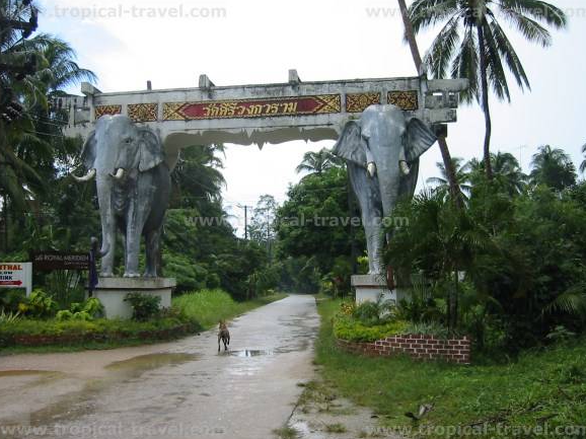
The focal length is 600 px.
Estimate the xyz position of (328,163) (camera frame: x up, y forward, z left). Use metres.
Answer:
(3.29, 35.18, -2.12)

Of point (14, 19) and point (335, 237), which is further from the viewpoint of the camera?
point (335, 237)

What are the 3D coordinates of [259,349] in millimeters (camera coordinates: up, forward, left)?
(-2485, 11422, 650)

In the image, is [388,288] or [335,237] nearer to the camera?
[388,288]

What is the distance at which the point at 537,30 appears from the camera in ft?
53.4

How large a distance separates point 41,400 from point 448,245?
17.2 feet

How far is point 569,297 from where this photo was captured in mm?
7778

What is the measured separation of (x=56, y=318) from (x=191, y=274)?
46.8ft

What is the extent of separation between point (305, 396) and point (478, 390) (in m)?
1.85

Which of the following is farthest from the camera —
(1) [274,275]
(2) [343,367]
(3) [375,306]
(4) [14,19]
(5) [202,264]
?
(1) [274,275]

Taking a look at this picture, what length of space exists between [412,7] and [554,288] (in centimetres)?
1227

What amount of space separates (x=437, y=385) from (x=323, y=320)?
1282 cm

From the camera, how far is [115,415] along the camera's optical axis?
5742 mm

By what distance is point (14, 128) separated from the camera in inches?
624

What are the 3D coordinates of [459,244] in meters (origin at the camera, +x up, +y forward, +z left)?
(-0.33, 7.82, -2.19)

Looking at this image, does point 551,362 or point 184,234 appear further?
point 184,234

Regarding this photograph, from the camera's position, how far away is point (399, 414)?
18.4ft

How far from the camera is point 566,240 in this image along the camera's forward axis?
874cm

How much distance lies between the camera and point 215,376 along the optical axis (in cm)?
807

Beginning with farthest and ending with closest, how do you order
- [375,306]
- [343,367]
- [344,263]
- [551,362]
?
[344,263] > [375,306] > [343,367] > [551,362]

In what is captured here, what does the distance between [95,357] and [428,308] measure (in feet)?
18.0

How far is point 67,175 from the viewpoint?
23917 millimetres

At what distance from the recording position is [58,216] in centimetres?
2600
